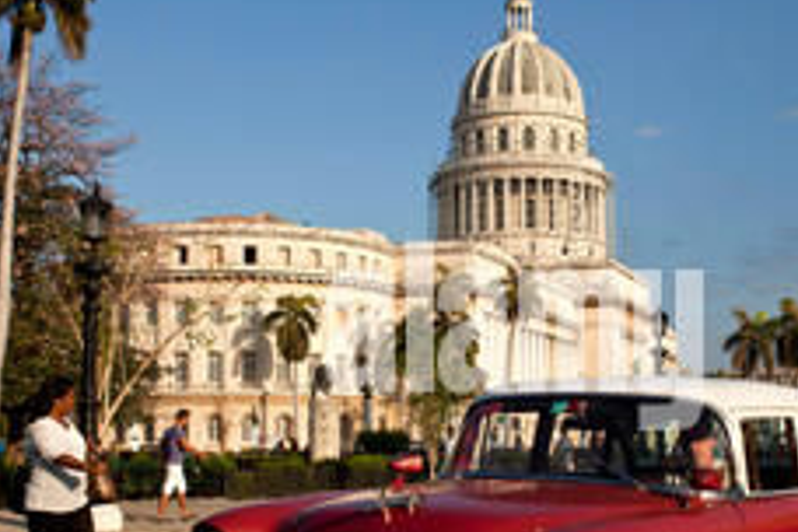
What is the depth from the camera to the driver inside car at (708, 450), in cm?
544.1
